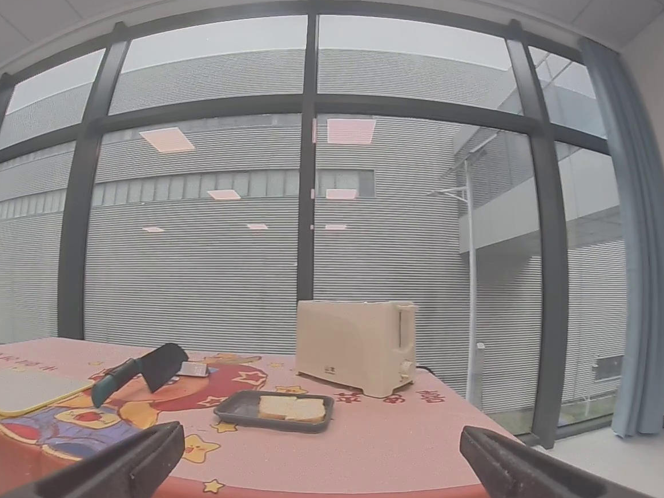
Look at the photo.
Question: Let me know whether the cream toaster at x=361, y=346 exceeds 10 inches in width. Yes or no?
Answer: No.

Question: For the dark tray at x=239, y=407 and the cream toaster at x=361, y=346, whose distance to the camera is larger?
Answer: The cream toaster is further away.

Question: How long is the cream toaster at x=361, y=346 please (inches)?
Answer: I'd guess 9.4 inches.

